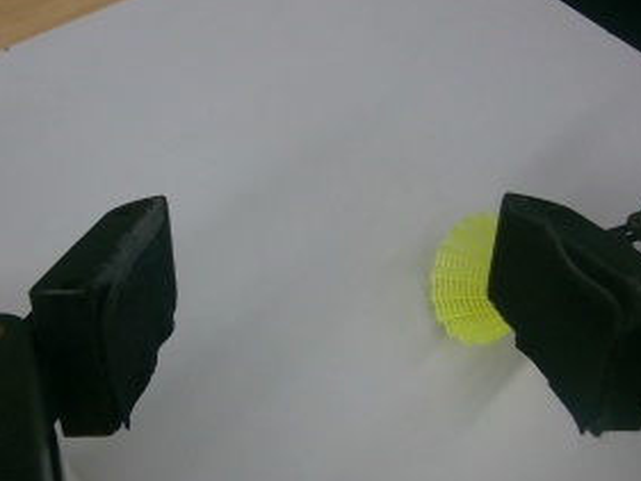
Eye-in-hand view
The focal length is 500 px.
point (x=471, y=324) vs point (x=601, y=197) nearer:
point (x=471, y=324)
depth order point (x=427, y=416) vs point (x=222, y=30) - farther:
point (x=222, y=30)
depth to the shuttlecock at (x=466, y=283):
27.8 cm
